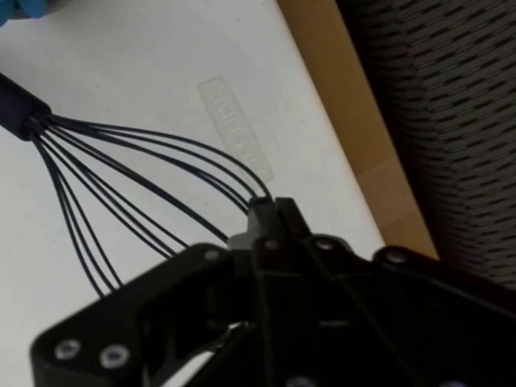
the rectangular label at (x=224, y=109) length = 69 millimetres
